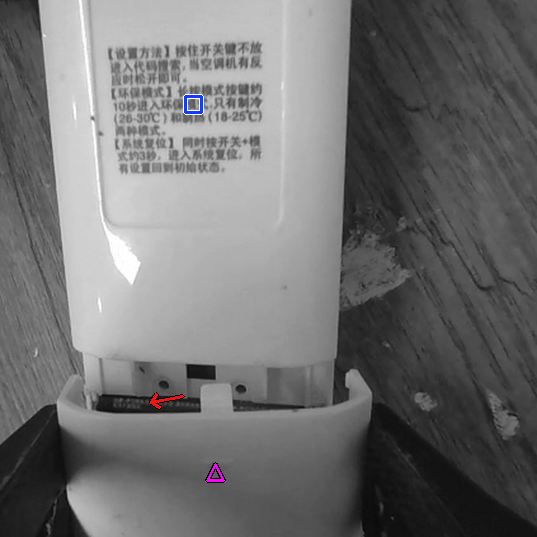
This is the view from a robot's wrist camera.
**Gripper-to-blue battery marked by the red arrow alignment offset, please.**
Left 1.7 centimeters, then up 0.7 centimeters.

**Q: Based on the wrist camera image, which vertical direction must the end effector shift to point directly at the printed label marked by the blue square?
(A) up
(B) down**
A

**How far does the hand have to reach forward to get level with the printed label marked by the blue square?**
1.4 centimeters.

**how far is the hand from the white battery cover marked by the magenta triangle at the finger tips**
1.6 centimeters.

